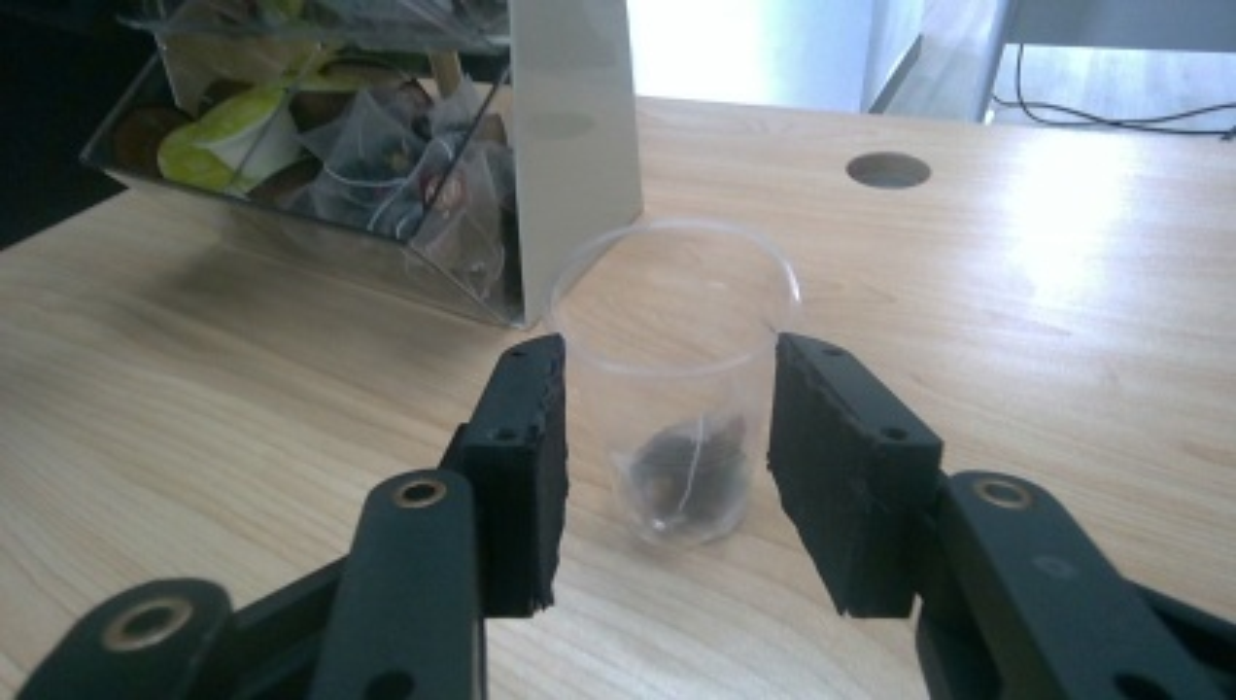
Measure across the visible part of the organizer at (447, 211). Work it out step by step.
Physical size ~ 29.9 cm
Edges: (91, 163), (636, 163)
Apparent size = 636 - 91 = 545 px
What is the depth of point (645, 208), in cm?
39.4
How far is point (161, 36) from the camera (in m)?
0.369
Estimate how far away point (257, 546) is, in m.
0.237
